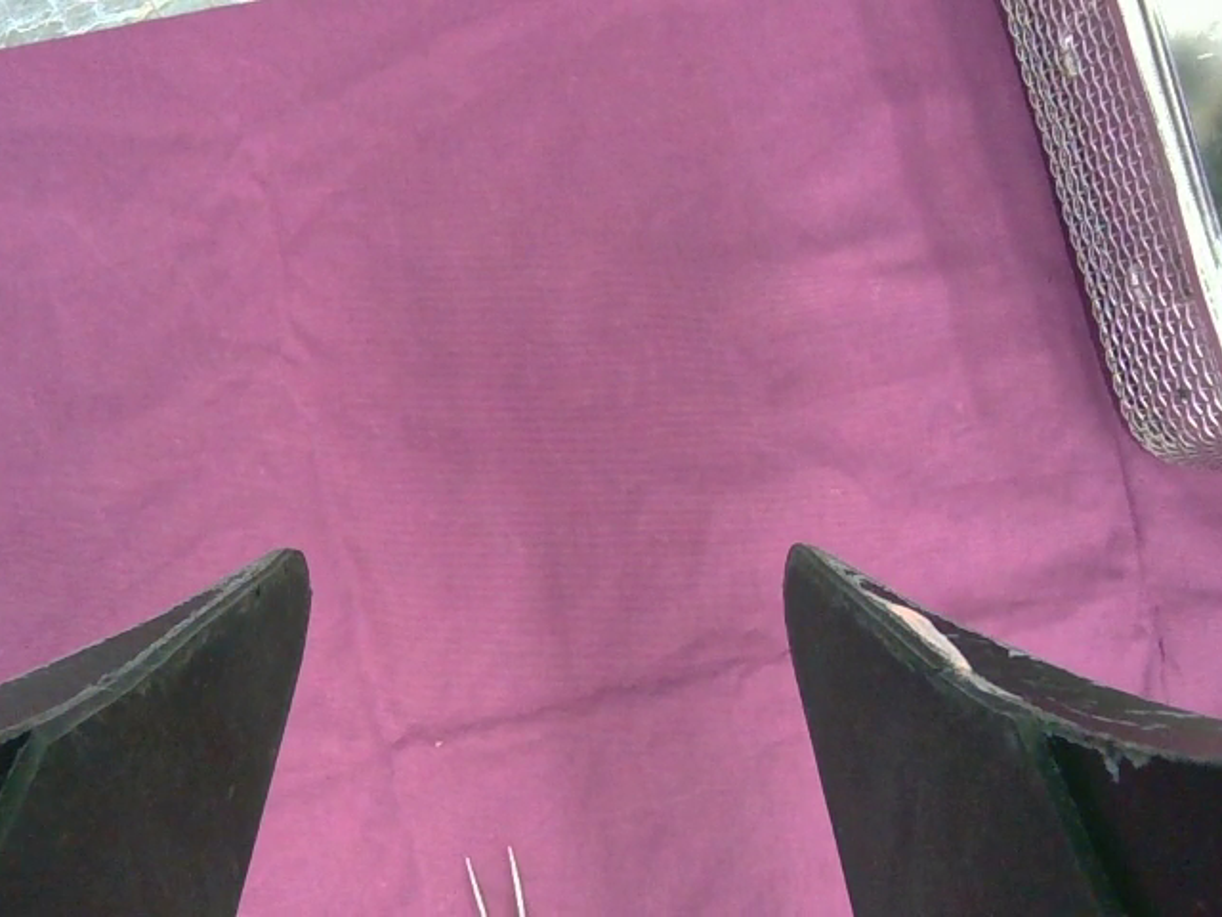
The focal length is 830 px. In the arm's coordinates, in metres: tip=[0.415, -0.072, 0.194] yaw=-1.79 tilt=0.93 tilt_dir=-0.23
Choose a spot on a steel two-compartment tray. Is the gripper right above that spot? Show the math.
Steel two-compartment tray: at (1200, 354)
Where the gripper would land: (541, 530)
Error right in the picture: about 0.223 m
Error up in the picture: about 0.060 m
Picture right, in the arm's axes = (cos(yaw), sin(yaw)) = (cos(-1.79), sin(-1.79)) = (-0.217, -0.976)
Picture up, in the arm's axes = (-sin(yaw), cos(yaw)) = (0.976, -0.217)
Move = error right * picture right + error up * picture up = 0.223 * (-0.217, -0.976) + 0.060 * (0.976, -0.217) = (0.010, -0.231) m
Goal = tip + move = (0.415, -0.072) + (0.010, -0.231) = (0.425, -0.303) m
Length of the move = sqrt(0.010^2 + (-0.231)^2) = 0.231 m
Lined up (within 0.02 m)? 0.231 >= 0.02, so no
